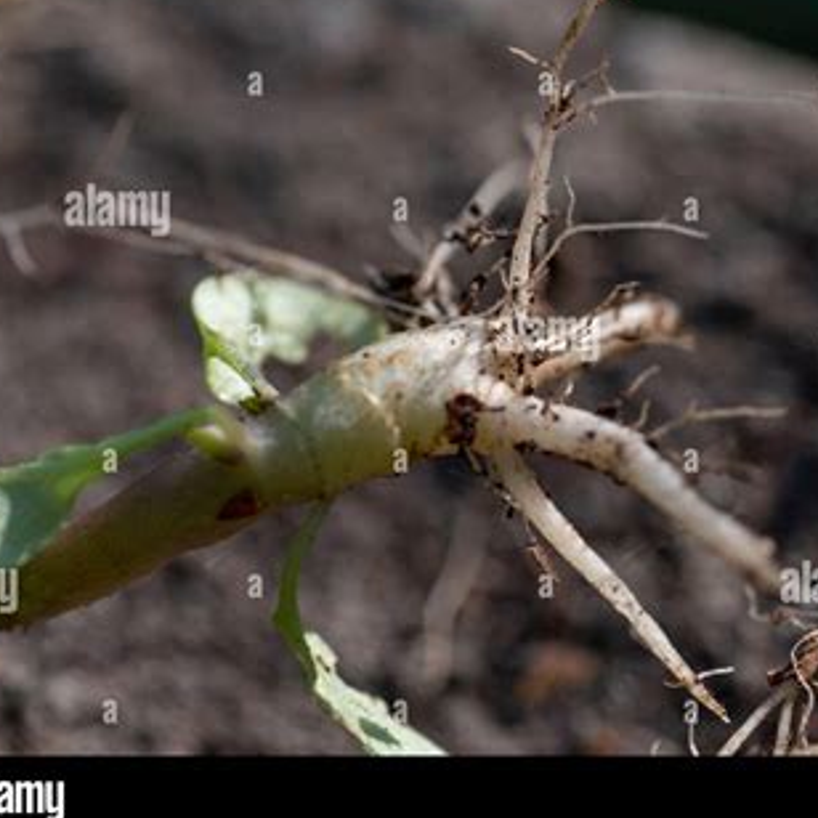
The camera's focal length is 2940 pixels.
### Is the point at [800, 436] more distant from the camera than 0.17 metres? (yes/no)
yes

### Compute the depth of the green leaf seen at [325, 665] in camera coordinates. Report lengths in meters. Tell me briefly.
About 0.227 metres from the camera.

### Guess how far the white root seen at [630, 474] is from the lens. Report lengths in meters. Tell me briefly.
About 0.226 metres.

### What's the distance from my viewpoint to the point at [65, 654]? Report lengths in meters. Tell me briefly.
The camera is 0.279 metres from the point at [65, 654].

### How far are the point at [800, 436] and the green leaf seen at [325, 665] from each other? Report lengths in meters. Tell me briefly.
My estimate is 0.083 metres.

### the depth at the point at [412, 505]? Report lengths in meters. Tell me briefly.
About 0.302 metres.

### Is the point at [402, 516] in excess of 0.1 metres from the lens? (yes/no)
yes

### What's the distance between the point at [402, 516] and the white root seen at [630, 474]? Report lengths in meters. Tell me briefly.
0.078 metres

